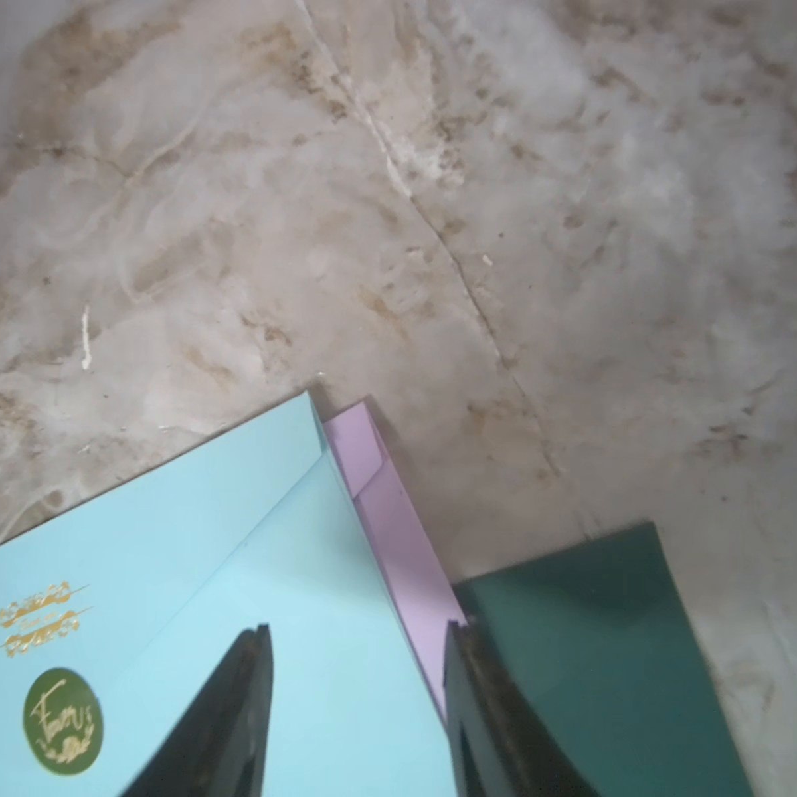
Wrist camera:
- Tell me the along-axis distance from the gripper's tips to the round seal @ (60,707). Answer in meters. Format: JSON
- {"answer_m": 0.028}
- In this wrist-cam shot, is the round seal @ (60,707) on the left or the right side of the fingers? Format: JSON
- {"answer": "left"}
